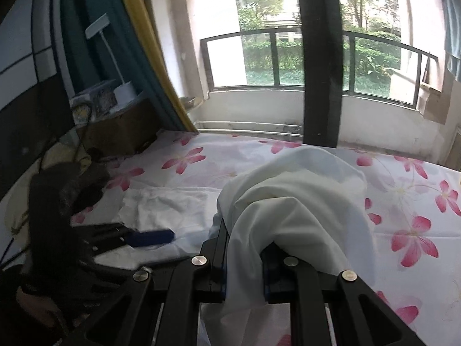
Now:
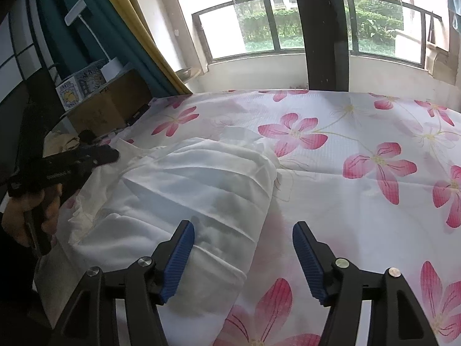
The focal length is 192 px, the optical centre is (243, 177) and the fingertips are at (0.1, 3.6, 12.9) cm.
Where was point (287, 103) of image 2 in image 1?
[283, 156]
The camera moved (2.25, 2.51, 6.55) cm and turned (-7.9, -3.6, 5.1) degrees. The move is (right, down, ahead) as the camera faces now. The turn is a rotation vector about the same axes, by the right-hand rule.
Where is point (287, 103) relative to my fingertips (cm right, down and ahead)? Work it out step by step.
Match in image 1: (283, 156)
Lens distortion: too large to triangulate
Estimated depth ≈ 32.0 cm
Right of the camera ≈ 8.0 cm
Down from the camera ≈ -13.2 cm
Offset = (right, down, depth) − fingertips = (8.0, -13.2, 32.0) − (0.1, 3.6, 12.9) = (7.9, -16.8, 19.1) cm
Between the fingers? no
